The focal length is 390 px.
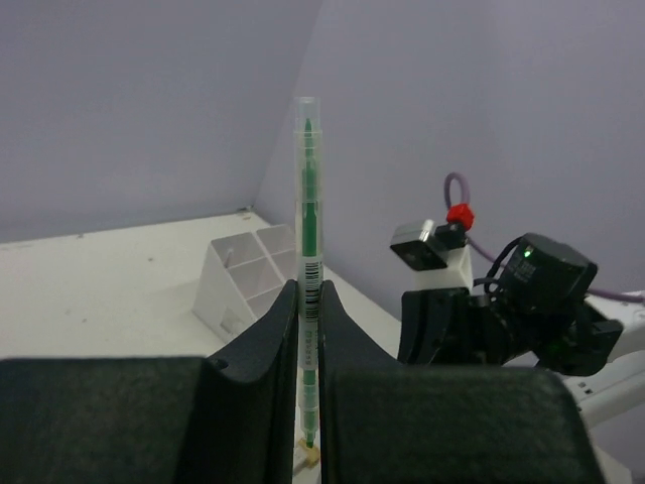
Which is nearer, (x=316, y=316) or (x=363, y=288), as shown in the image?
(x=316, y=316)

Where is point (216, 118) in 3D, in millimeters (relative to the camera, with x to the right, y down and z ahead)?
(-242, -272, 841)

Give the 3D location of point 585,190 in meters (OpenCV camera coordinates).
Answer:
(0.447, -0.096, 0.678)

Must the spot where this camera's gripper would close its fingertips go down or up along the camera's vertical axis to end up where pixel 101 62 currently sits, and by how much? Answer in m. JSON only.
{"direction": "up", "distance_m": 0.309}

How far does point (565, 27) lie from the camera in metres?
0.659

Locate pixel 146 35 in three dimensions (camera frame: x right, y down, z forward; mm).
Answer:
(-297, -341, 634)

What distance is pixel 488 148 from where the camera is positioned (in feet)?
2.479

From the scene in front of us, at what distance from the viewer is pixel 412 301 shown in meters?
0.330

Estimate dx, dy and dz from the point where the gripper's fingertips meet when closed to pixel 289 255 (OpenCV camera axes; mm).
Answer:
(-62, -5, 565)

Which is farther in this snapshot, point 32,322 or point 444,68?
point 444,68

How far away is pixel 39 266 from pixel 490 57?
0.849m

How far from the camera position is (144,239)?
761 mm

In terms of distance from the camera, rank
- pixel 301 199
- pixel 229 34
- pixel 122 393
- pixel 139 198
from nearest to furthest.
pixel 122 393 < pixel 301 199 < pixel 229 34 < pixel 139 198

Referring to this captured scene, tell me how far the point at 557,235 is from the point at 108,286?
0.776 metres

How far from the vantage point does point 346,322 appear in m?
0.107

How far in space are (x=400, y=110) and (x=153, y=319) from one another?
63.3cm

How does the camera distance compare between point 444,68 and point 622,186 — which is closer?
point 622,186

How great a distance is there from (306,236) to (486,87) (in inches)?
29.26

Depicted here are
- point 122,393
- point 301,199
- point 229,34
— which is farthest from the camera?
point 229,34

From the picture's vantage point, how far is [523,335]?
0.351 metres

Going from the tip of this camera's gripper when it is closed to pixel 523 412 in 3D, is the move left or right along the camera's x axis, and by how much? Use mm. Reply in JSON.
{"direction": "right", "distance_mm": 25}

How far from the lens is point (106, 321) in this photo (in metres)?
0.555

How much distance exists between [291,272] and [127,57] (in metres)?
0.448

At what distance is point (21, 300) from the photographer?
0.528 meters

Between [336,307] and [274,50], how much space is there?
88.0 centimetres

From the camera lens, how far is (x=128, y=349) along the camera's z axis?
0.528 meters

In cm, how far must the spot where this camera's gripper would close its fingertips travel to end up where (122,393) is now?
11.4
